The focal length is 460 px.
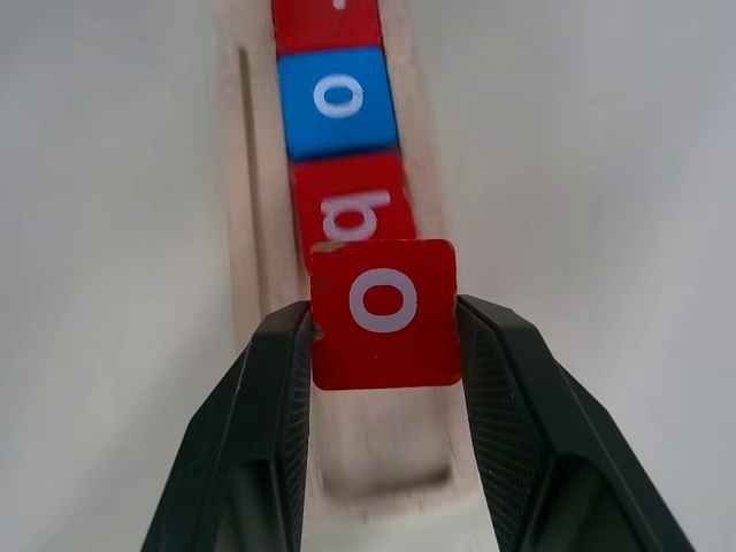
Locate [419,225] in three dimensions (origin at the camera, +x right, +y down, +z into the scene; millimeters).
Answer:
(16, -14, 125)

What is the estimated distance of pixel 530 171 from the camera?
13.0cm

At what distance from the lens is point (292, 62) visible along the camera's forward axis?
0.394 feet

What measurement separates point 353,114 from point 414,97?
2.6 centimetres

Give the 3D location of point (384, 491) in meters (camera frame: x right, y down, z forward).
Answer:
(0.006, 0.053, 0.111)

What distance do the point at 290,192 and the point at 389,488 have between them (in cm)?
8.0

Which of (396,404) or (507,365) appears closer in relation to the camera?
(507,365)

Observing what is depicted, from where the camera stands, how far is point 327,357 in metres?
0.09

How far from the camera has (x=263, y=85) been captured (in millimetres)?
129

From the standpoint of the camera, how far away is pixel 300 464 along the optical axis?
7.3 centimetres

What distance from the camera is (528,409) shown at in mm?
62

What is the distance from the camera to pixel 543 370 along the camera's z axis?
0.220 ft

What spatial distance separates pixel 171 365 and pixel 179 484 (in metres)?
0.07

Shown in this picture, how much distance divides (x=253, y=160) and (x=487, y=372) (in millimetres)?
86

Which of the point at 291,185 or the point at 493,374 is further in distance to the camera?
the point at 291,185

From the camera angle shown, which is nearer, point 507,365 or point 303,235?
point 507,365

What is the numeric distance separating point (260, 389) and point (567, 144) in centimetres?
11.5

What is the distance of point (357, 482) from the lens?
11.2cm

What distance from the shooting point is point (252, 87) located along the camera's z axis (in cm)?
13.0

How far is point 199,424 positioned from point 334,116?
0.08 m

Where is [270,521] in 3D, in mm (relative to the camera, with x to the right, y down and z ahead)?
(-12, 33, 61)
